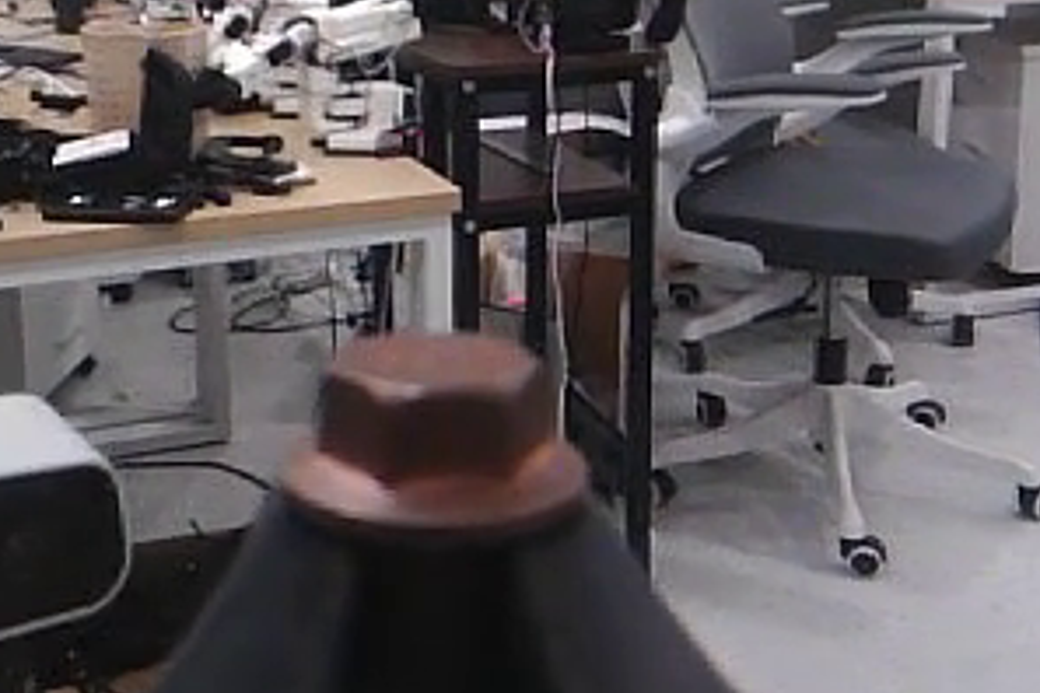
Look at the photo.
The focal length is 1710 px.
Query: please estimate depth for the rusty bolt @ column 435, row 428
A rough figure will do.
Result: 4 in
